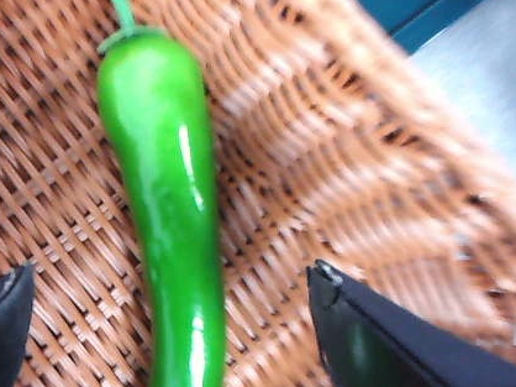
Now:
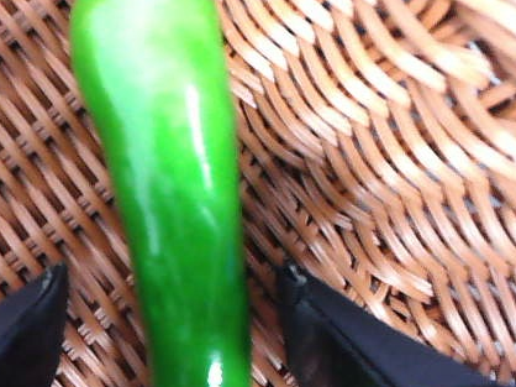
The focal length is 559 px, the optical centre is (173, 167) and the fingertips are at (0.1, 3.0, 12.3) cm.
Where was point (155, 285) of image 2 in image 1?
[157, 261]
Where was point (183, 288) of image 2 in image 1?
[176, 261]
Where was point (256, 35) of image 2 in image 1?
[228, 88]
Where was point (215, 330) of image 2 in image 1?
[198, 290]
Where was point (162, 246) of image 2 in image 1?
[161, 232]
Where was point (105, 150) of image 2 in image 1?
[120, 166]
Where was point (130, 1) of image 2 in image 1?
[140, 65]
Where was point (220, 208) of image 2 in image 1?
[201, 205]
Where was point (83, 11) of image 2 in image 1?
[107, 71]
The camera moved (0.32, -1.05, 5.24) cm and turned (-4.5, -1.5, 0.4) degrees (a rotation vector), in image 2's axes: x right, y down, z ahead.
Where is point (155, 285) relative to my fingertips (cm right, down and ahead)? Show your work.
In image 1: (157, 261)
Lens distortion: small
Without the rotation = (157, 261) rotated by (4.5, 1.5, -0.4) degrees = (172, 216)
Shift in y = 216 - 285 = -69 px
Pixels from centre = 216 - 167 = 49 px
Depth = (focal length * move down - pixels from centre * move ahead) / shift = (559 * (-1.05) - 49 * 5.24) / (-69) = (-586.95 - 256.76) / (-69) = -843.71 / (-69) = 12.2 cm
Right of the camera = (x - centre x) * depth / focal length = (155 - 173) * 12.2 / 559 = -0.4 cm
Down from the camera = (y - centre y) * depth / focal length = (285 - 167) * 12.2 / 559 = 2.6 cm
Offset = (right, down, depth) - fingertips = (-0.4, 2.6, 12.2) - (0.1, 3.0, 12.3) = (-0.5, -0.4, -0.1) cm
Between the fingers? yes
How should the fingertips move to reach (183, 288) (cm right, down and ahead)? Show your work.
In image 1: (176, 261)
Lens distortion: small
Without the rotation = (176, 261) rotated by (4.5, 1.5, -0.4) degrees = (191, 216)
Shift in y = 216 - 288 = -72 px
Pixels from centre = 216 - 167 = 49 px
Depth = (focal length * move down - pixels from centre * move ahead) / shift = (559 * (-1.05) - 49 * 5.24) / (-72) = (-586.95 - 256.76) / (-72) = -843.71 / (-72) = 11.7 cm
Right of the camera = (x - centre x) * depth / focal length = (183 - 173) * 11.7 / 559 = 0.2 cm
Down from the camera = (y - centre y) * depth / focal length = (288 - 167) * 11.7 / 559 = 2.5 cm
Offset = (right, down, depth) - fingertips = (0.2, 2.5, 11.7) - (0.1, 3.0, 12.3) = (0.1, -0.5, -0.6) cm
Between the fingers? yes
